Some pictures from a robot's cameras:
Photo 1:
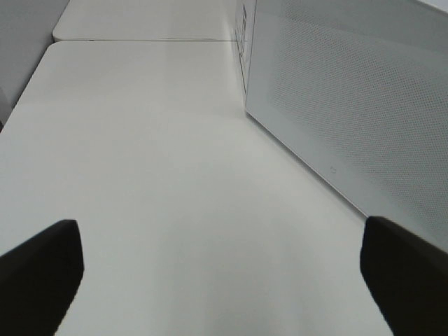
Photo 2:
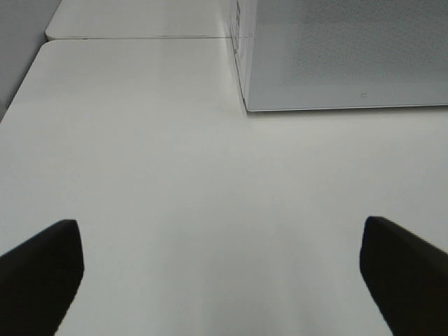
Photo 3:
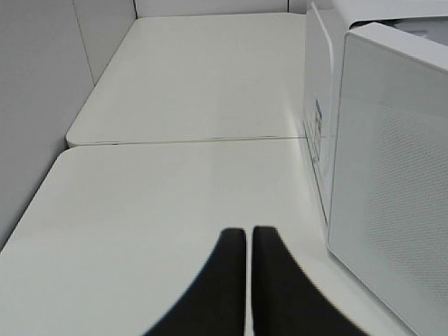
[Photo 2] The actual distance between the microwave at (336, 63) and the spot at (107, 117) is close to 28.2 centimetres.
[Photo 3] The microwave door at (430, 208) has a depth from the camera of 29.9 centimetres.
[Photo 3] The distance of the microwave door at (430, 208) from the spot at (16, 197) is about 48.4 centimetres.
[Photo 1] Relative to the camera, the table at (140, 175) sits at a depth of 41.2 centimetres.
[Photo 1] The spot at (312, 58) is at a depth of 33.6 centimetres.
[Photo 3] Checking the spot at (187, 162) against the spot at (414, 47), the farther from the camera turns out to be the spot at (187, 162).
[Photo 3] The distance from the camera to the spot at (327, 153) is 39.5 centimetres.
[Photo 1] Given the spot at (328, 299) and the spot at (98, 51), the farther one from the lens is the spot at (98, 51).
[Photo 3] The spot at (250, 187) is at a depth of 55.0 centimetres.
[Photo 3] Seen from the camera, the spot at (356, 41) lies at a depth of 29.8 centimetres.
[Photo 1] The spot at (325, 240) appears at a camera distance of 34.8 centimetres.
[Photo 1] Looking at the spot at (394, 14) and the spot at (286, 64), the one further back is the spot at (286, 64).
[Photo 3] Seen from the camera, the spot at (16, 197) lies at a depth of 57.7 centimetres.
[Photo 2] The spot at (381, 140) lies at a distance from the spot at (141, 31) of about 42.6 centimetres.
